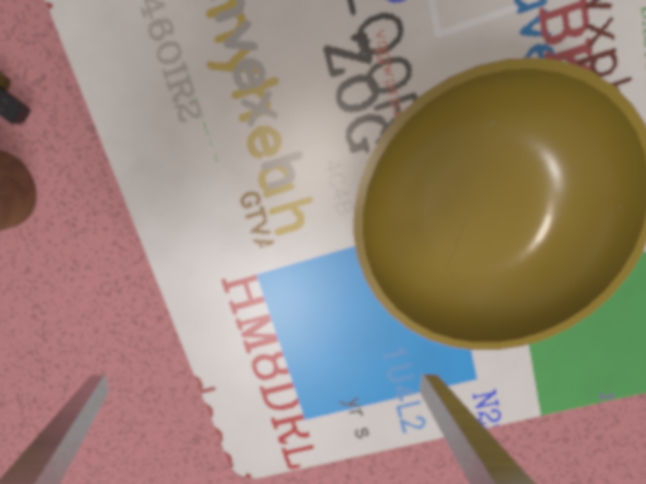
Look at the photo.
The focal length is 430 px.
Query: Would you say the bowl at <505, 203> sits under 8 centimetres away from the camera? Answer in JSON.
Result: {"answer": false}
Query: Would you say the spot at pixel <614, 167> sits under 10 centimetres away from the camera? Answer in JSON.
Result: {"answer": false}
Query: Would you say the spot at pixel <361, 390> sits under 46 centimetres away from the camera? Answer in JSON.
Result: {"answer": true}
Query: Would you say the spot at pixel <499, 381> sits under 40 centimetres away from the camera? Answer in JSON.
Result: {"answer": true}
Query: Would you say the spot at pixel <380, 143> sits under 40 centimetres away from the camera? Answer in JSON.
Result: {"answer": true}
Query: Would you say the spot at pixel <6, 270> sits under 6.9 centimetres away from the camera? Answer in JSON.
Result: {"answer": false}
